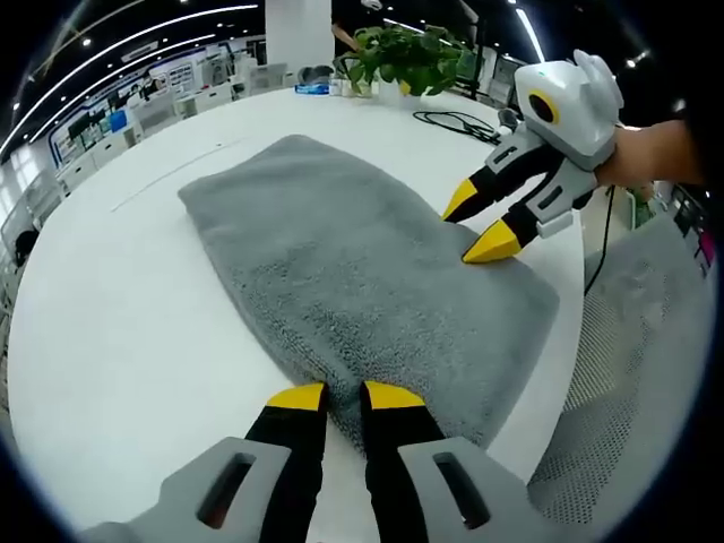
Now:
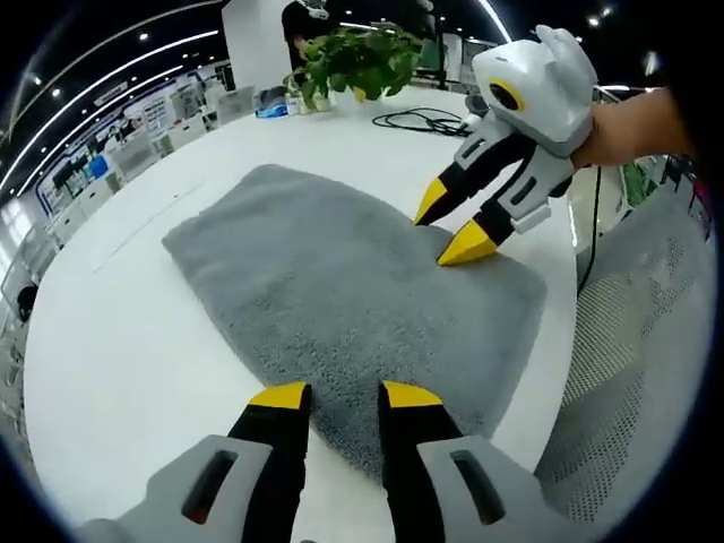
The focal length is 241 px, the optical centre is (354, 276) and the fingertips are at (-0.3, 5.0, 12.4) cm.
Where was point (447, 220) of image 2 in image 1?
[474, 220]
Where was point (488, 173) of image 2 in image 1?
[515, 181]
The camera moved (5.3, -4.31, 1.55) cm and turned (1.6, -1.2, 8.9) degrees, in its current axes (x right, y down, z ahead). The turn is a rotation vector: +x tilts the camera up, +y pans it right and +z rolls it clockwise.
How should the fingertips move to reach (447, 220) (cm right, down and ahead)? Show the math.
Same point in image 1: (474, 220)
Lens distortion: too large to triangulate
Depth by eye ~ 23.9 cm
Right of the camera ~ 10.0 cm
Down from the camera ~ -6.0 cm
From the fingertips = (right, down, depth) - fingertips = (10.0, -6.0, 23.9) - (-0.3, 5.0, 12.4) = (10.3, -11.0, 11.5) cm
Between the fingers? no
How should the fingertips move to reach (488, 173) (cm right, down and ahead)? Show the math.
Same point in image 1: (515, 181)
Lens distortion: too large to triangulate
Depth by eye ~ 17.2 cm
Right of the camera ~ 11.7 cm
Down from the camera ~ -9.0 cm
From the fingertips = (right, down, depth) - fingertips = (11.7, -9.0, 17.2) - (-0.3, 5.0, 12.4) = (12.0, -14.0, 4.8) cm
Between the fingers? no
